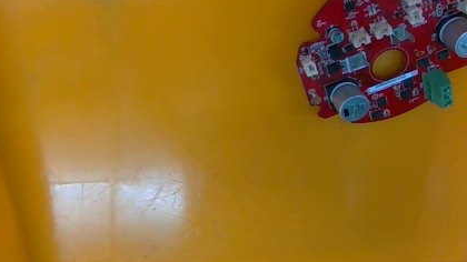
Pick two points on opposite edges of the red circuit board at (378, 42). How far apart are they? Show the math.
True size: about 6.9 cm
Endpoints: (306, 42), (440, 42)
Apparent size = 440 - 306 = 134 px
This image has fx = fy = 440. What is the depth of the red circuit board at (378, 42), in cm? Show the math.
Distance = focal length * true size / apparent size = 440 * 6.9 / 134 = 22.7 cm
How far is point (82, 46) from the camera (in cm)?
23.1
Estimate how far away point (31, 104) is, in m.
0.246
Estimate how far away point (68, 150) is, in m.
0.258
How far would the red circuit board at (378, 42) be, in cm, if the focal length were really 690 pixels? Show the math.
Distance = focal length * true size / apparent size = 690 * 6.9 / 134 = 35.5 cm
